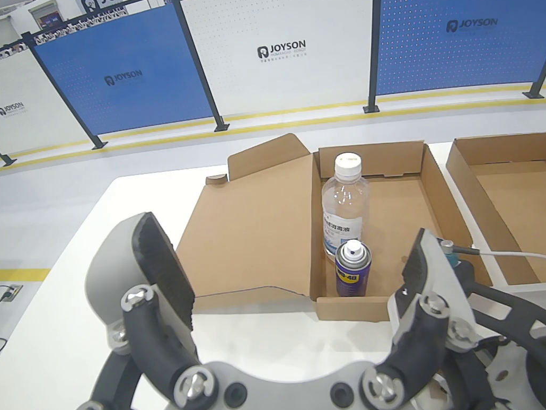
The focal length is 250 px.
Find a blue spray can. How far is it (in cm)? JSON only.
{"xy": [354, 266], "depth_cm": 29.8}
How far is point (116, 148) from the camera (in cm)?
262.0
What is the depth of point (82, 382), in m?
0.342
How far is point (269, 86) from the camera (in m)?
2.296
